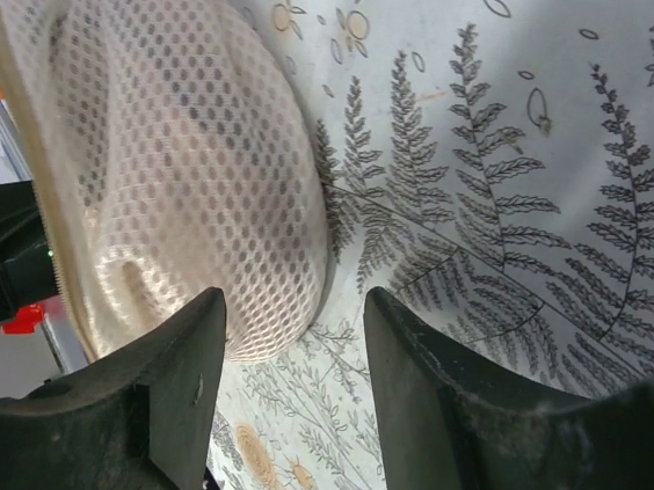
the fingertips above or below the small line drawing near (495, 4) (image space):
Below.
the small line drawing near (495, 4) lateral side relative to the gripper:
Right.
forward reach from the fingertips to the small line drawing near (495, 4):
0.019 m.
